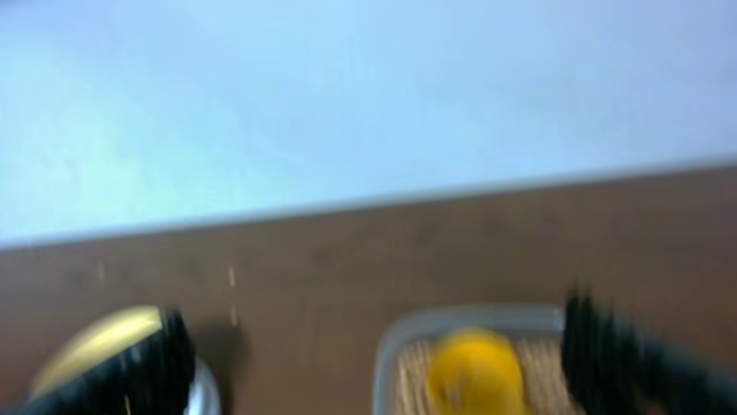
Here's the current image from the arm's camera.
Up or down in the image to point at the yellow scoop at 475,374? down
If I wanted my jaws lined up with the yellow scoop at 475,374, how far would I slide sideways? right by 7.5 cm
